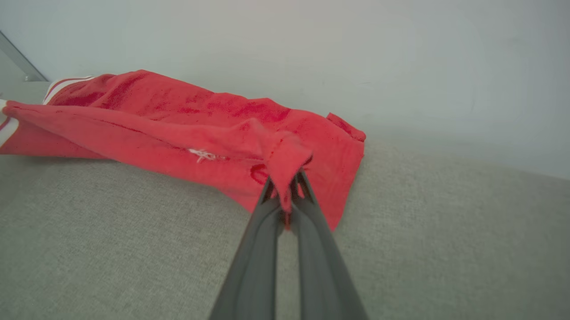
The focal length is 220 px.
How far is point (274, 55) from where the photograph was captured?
36.4 cm

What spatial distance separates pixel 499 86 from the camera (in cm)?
30.2

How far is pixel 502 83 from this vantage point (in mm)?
298

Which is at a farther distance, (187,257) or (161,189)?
(161,189)

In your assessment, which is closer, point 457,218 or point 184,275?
point 184,275

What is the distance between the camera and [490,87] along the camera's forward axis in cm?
30.7

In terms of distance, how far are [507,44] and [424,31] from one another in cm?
10.6

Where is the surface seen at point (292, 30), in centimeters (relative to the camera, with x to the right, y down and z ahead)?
(1.3, -19.2, 32.8)

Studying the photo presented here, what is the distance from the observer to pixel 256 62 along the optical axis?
0.382 metres

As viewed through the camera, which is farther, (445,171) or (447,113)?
(447,113)

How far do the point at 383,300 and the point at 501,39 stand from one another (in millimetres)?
345

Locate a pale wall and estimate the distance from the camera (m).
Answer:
(356,53), 0.326 m

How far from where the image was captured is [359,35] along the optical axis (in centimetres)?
30.8

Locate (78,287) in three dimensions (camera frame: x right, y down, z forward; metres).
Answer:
(-0.161, 0.102, 0.160)

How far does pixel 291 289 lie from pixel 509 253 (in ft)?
0.622

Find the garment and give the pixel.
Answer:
(177, 124)

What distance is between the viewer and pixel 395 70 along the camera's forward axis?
1.082 ft

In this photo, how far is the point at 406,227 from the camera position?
0.634 feet

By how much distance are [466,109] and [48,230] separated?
1.818ft
